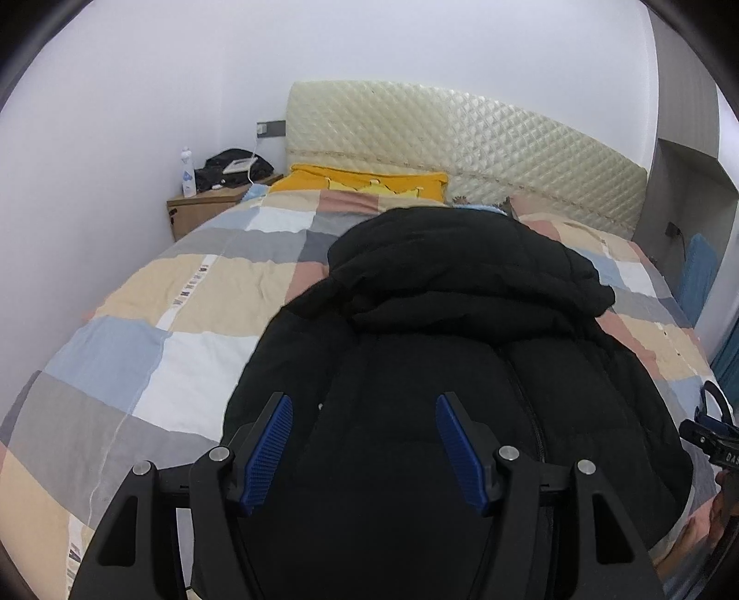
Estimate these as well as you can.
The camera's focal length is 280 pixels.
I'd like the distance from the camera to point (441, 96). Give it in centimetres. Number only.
83.1
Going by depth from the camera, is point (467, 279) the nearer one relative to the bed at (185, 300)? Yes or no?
yes
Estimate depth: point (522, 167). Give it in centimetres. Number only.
92.0
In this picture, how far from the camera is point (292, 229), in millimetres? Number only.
692
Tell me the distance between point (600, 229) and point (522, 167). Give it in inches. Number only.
19.9
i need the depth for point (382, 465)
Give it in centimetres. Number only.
19.5
